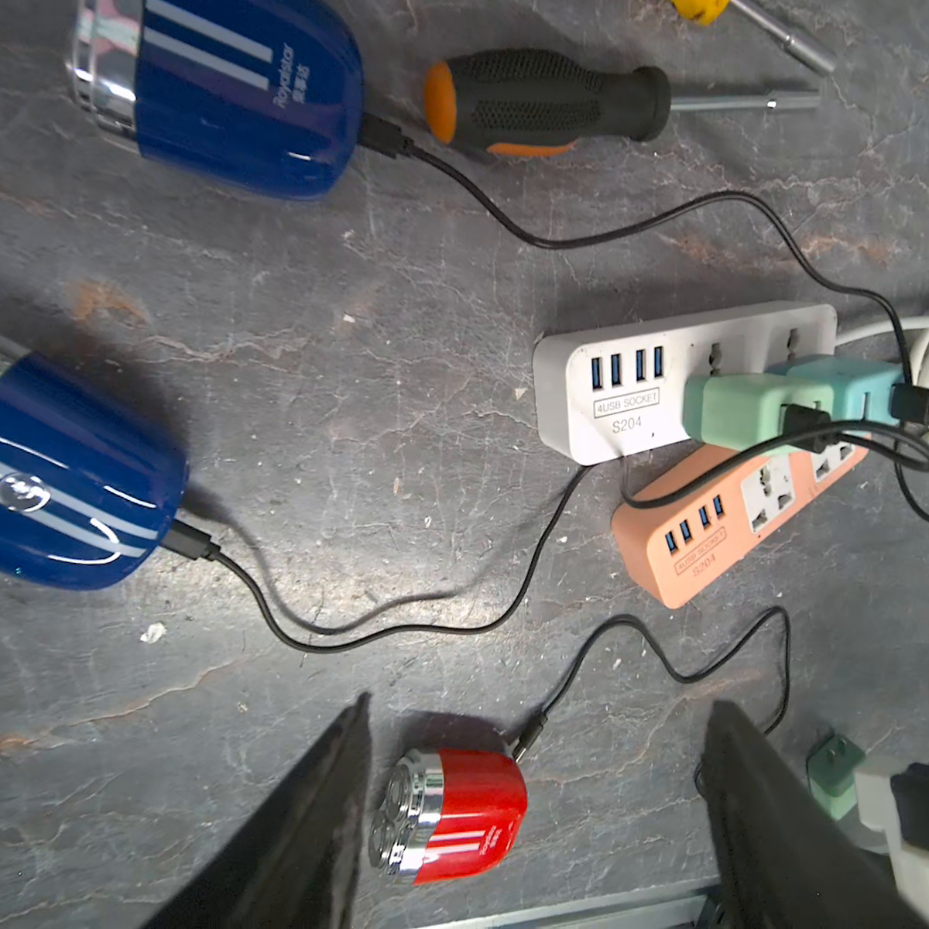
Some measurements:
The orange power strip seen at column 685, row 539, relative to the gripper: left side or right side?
right
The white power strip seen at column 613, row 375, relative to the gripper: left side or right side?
right
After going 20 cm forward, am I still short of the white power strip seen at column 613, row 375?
nope
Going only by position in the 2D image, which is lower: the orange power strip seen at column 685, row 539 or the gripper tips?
the gripper tips
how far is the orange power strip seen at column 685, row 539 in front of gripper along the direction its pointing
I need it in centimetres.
15.0 cm
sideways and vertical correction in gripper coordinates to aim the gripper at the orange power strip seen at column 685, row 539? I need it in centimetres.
7.5 cm to the right, 6.6 cm down
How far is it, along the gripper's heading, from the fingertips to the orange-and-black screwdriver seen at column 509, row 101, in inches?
5.6 in
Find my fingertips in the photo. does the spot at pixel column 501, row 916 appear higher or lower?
lower
